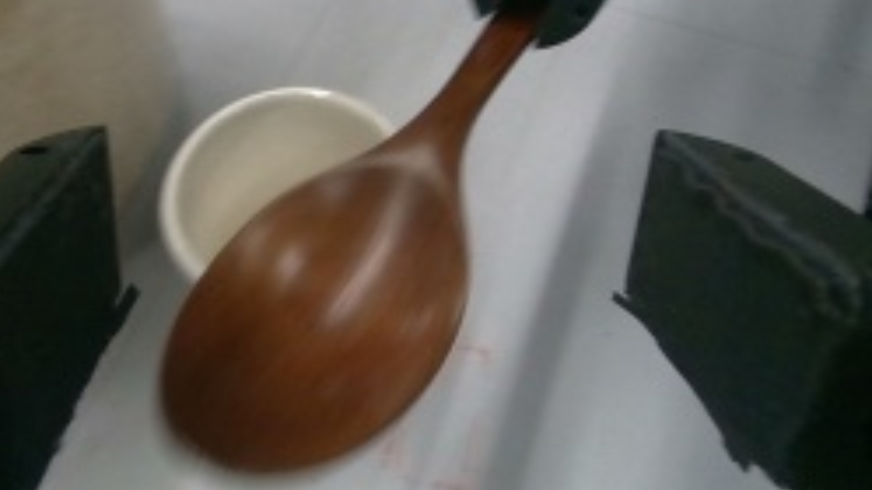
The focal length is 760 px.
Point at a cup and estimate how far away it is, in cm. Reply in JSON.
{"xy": [285, 134], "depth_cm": 21.4}
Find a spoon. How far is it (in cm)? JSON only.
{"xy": [316, 323], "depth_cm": 11.7}
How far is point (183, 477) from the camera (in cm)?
23.4
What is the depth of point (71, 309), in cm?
9.6
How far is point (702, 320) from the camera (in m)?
0.094
